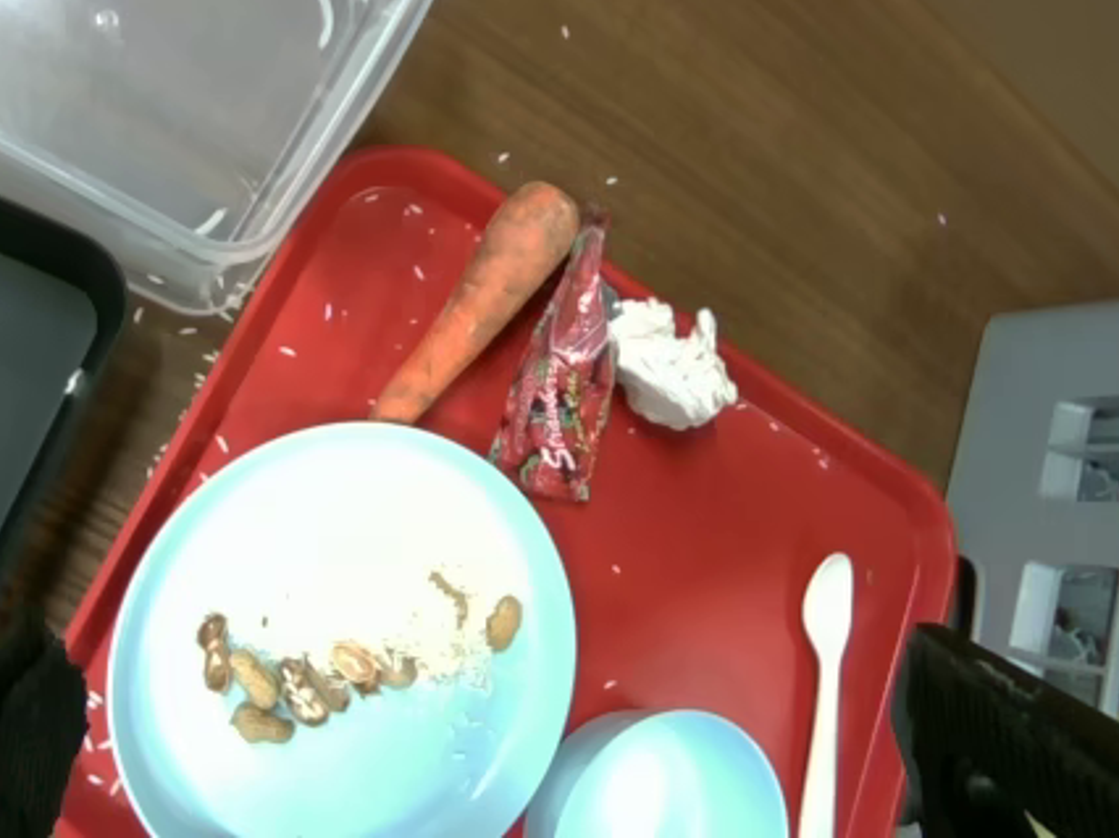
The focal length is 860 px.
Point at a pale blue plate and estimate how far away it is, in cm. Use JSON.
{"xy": [424, 763], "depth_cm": 34.8}
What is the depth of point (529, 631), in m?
0.371
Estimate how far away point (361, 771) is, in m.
0.337
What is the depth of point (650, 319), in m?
0.394
